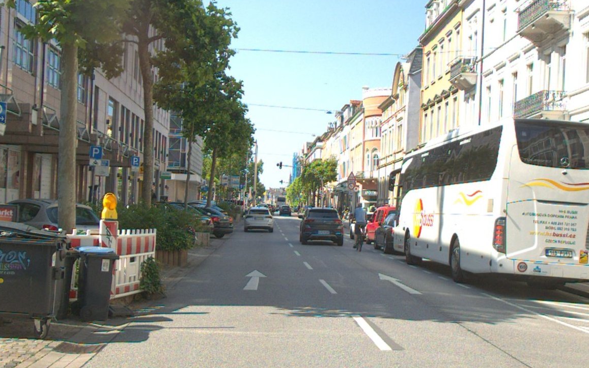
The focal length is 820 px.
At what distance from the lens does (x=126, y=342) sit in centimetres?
922

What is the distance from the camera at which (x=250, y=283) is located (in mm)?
16563

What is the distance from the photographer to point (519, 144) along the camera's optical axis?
53.6 ft

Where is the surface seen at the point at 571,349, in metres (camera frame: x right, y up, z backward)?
(3.23, -1.85, -9.63)

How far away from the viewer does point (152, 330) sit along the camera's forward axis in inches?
396

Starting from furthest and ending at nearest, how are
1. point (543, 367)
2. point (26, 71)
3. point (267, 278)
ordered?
point (26, 71) > point (267, 278) > point (543, 367)

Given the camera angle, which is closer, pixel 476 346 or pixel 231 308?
pixel 476 346

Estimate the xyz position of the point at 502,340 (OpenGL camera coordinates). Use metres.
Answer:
(2.51, -1.80, -9.93)

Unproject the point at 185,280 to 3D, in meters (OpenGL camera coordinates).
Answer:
(-2.29, -1.92, -17.09)

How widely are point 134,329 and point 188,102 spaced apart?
22.8 m

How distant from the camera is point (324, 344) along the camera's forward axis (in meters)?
9.45

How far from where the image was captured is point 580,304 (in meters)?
15.6

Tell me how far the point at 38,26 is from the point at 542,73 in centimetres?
2950

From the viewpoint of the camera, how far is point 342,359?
8431mm

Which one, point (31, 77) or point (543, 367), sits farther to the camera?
point (31, 77)

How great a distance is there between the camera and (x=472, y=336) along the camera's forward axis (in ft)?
33.1

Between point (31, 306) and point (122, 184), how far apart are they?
56.5 m

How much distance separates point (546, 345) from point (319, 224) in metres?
24.6

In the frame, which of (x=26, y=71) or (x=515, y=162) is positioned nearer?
(x=515, y=162)

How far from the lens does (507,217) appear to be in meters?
16.3

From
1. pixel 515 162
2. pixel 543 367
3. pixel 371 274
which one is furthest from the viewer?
pixel 371 274

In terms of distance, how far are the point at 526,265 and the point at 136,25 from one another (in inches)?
449

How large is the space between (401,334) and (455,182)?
1051cm
